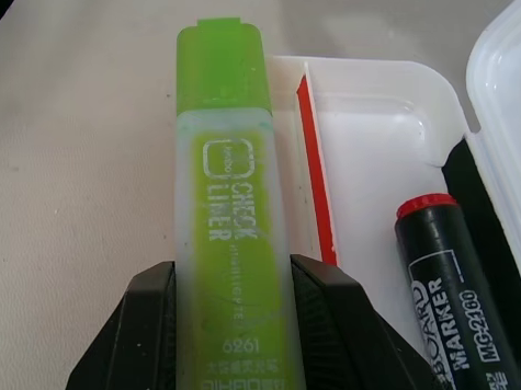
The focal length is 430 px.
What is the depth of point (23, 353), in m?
0.11
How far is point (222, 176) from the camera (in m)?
0.10
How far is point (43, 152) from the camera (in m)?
0.15
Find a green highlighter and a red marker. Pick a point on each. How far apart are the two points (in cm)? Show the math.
Green highlighter: pixel (234, 245), depth ≈ 8.8 cm
Red marker: pixel (456, 301), depth ≈ 10.7 cm
Offset across the image ≈ 5.9 cm
Depth offset = 10.7 − 8.8 = 1.9 cm
Distance = √(offset across the image² + depth offset²) = √(5.9² + 1.9²) = 6.2 cm
